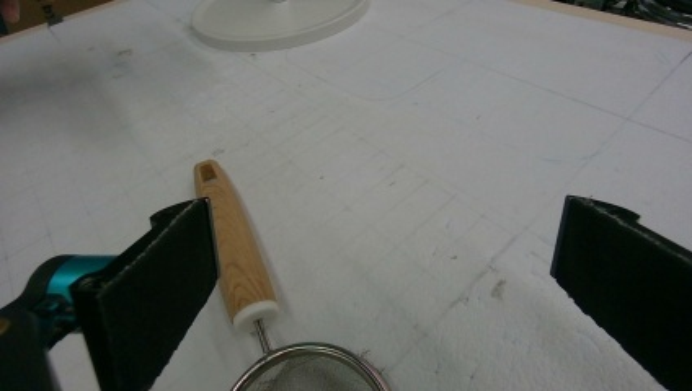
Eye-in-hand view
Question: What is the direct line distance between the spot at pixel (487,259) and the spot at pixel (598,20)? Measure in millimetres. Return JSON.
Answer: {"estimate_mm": 290}

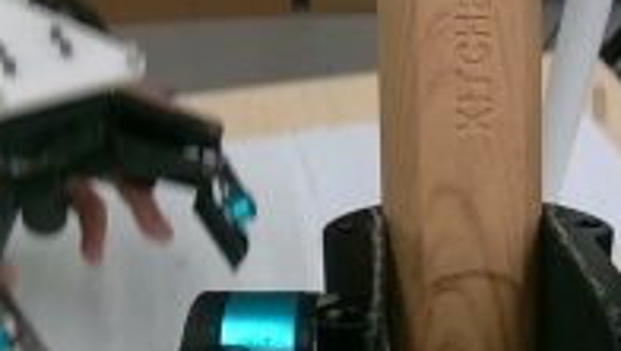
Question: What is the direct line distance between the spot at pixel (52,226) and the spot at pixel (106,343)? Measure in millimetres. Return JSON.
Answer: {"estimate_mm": 107}

